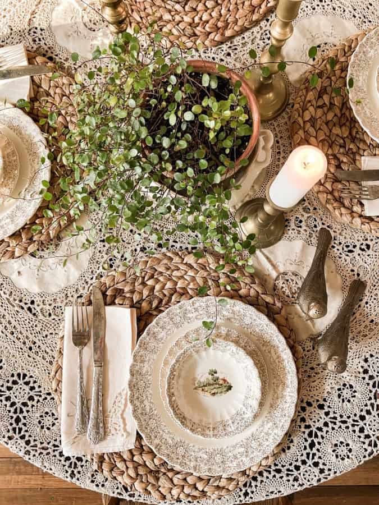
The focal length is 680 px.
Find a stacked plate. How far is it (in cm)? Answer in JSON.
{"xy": [213, 386], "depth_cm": 97.2}
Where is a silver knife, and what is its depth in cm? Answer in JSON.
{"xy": [97, 368], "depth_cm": 97.5}
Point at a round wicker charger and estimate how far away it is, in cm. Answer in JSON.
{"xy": [151, 302], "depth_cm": 100.3}
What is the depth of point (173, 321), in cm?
98.2
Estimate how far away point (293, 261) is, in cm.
102.3
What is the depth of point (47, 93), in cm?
103.9
